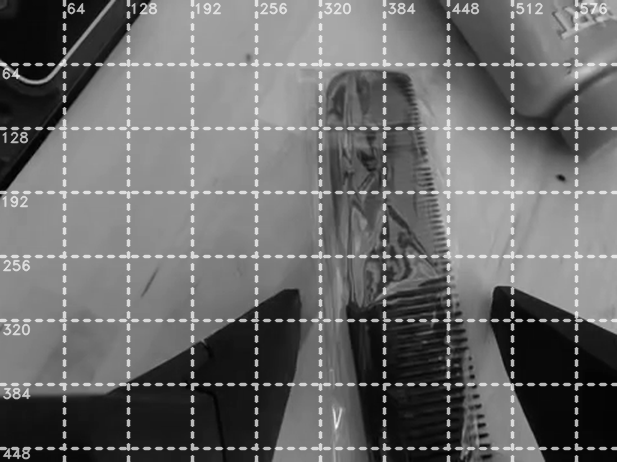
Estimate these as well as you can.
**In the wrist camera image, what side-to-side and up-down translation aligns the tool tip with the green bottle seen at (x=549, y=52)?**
Slide 3.4 cm to the right and 6.1 cm up.

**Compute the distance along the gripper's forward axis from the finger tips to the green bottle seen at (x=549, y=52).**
Around 1.4 cm to go.

